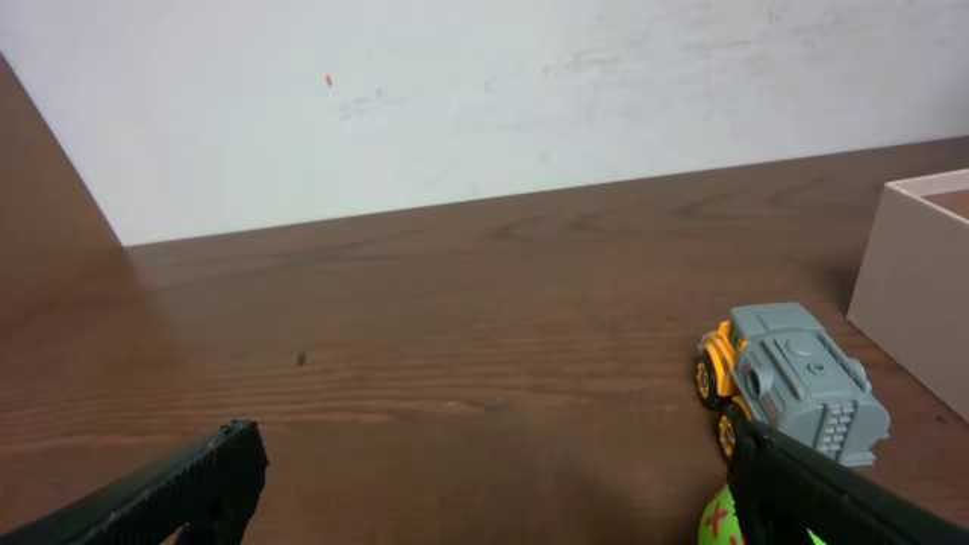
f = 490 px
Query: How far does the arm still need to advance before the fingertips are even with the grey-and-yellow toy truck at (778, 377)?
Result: roughly 11.2 cm
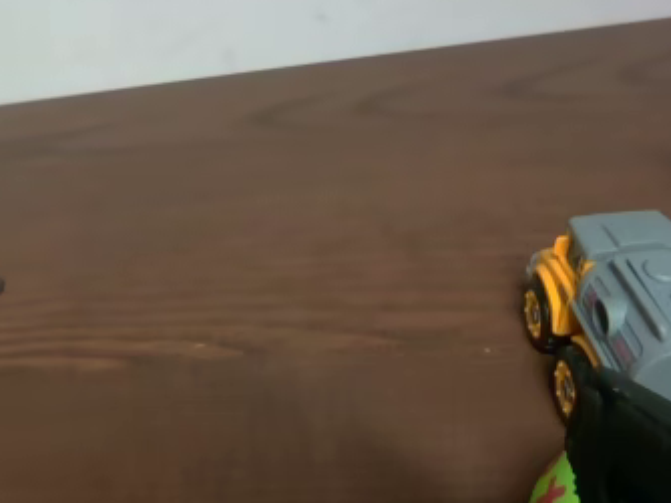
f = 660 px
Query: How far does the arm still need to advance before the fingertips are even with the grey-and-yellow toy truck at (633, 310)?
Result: roughly 11.2 cm
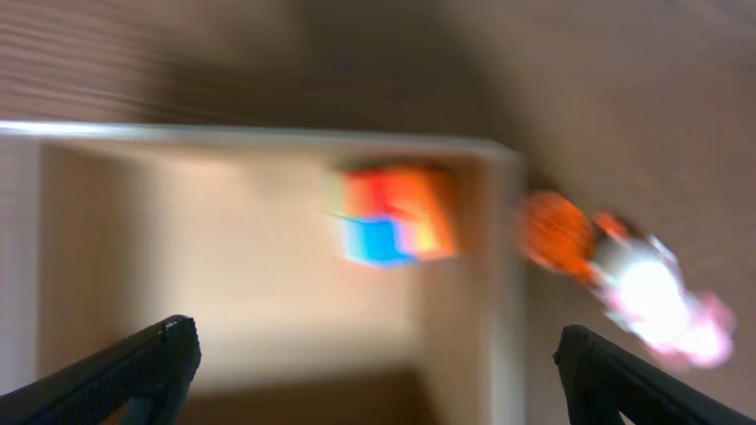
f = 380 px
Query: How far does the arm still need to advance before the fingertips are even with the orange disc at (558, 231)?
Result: roughly 17.5 cm
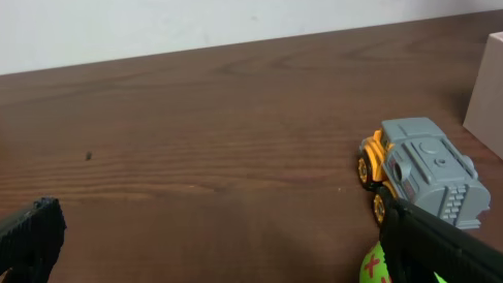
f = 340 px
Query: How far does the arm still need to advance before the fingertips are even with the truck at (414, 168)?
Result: roughly 11.2 cm
